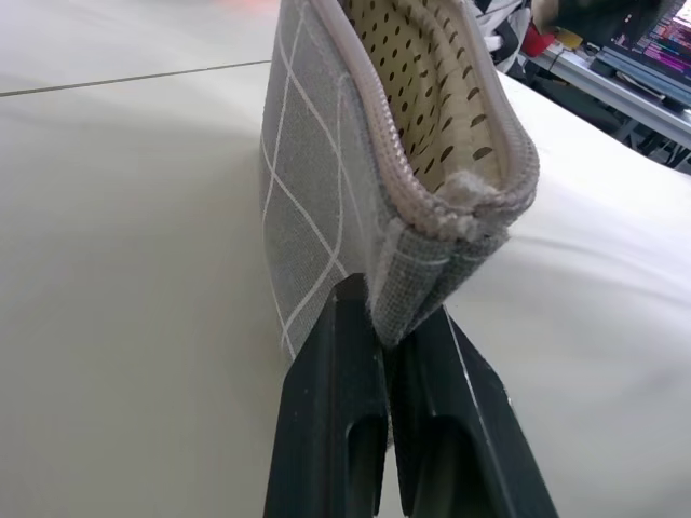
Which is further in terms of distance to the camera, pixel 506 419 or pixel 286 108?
pixel 286 108

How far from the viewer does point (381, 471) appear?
0.064 m

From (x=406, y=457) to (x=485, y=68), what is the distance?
8.4 centimetres

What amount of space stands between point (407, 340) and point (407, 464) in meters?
0.019

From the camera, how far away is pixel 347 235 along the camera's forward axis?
0.100 m

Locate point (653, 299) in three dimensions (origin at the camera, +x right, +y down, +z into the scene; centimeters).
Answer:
(23.4, 2.9, 31.8)

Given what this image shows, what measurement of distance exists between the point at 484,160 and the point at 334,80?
0.124 feet

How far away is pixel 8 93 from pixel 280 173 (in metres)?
0.198

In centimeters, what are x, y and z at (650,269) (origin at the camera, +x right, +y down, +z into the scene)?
(25.5, 0.7, 35.0)

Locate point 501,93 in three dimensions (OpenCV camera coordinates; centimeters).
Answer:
(3.3, -3.6, 8.9)

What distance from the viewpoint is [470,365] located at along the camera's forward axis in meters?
0.063

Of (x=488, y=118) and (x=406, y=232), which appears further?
(x=488, y=118)

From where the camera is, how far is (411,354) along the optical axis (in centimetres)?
6.4

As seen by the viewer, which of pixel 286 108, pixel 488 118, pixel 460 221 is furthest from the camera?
pixel 286 108

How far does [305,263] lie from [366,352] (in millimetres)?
63

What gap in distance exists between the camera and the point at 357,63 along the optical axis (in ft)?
0.268

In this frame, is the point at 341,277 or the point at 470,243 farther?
the point at 341,277

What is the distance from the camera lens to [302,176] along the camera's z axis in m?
0.124

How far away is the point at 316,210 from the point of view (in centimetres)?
11.5

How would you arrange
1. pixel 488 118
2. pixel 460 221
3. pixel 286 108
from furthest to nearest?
pixel 286 108 > pixel 488 118 > pixel 460 221

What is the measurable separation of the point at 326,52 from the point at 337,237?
0.042 m

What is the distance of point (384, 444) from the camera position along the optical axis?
6.0cm

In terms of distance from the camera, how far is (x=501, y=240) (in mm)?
59
